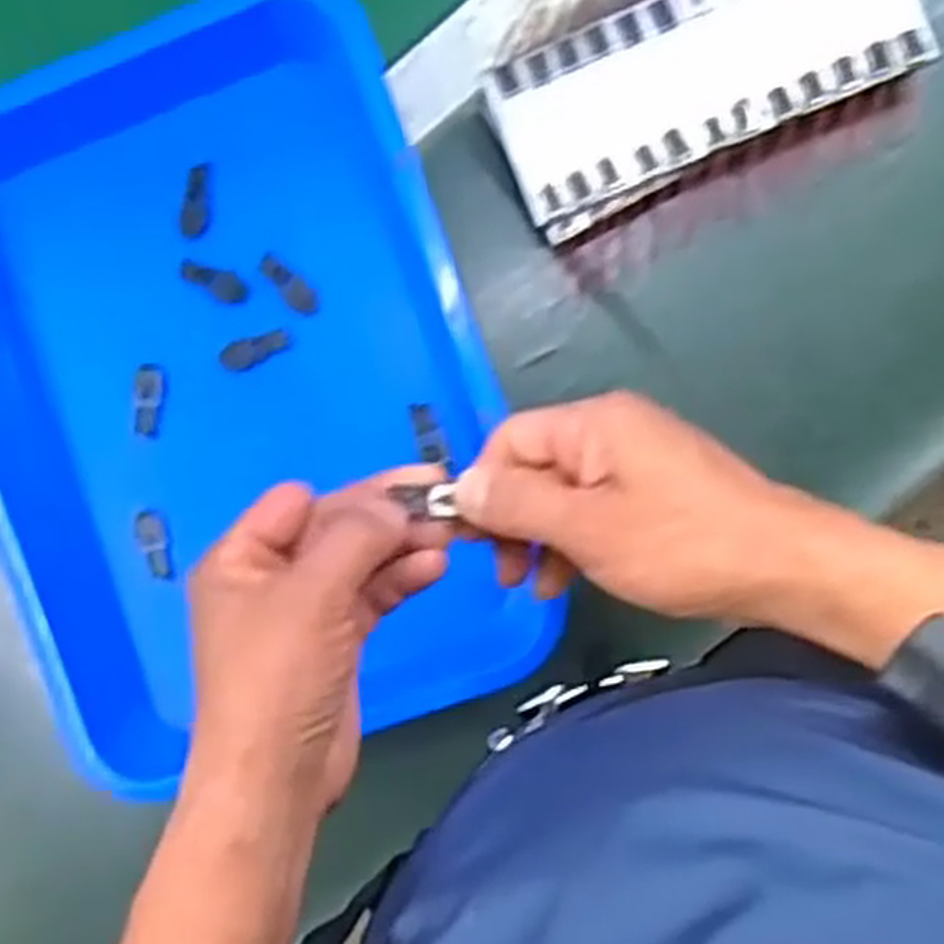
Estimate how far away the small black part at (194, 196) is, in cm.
61.1
